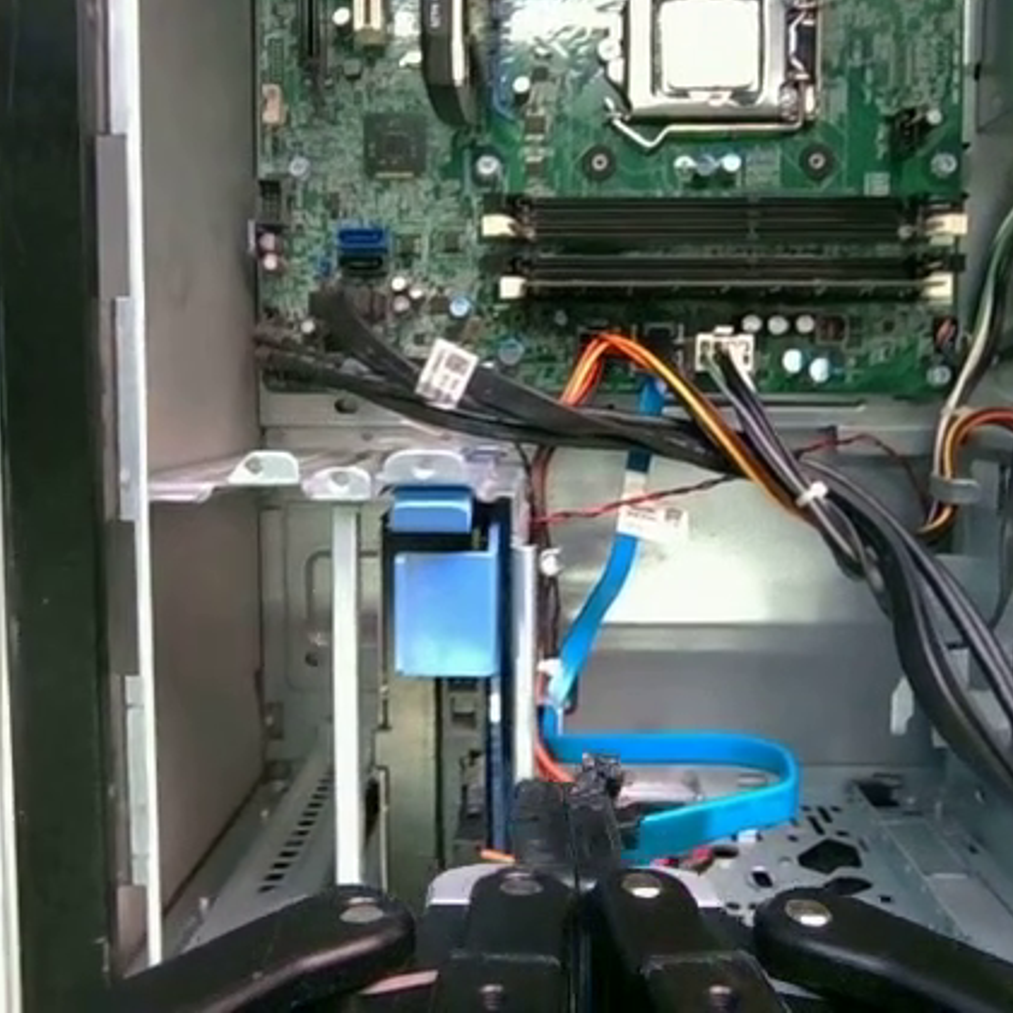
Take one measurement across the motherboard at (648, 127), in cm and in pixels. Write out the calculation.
True size ≈ 24.2 cm
Opposite edges: (261, 127), (961, 127)
Size in pixels = 961 − 261 = 700 px
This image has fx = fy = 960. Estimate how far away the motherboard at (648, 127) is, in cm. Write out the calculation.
Depth = focal length × true size / size in pixels = 960 × 24.2 / 700 = 33.2 cm
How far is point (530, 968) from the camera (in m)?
0.098
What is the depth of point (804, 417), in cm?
33.8
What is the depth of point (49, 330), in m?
0.182
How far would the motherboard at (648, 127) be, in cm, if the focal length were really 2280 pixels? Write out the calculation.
Depth = focal length × true size / size in pixels = 2280 × 24.2 / 700 = 78.8 cm
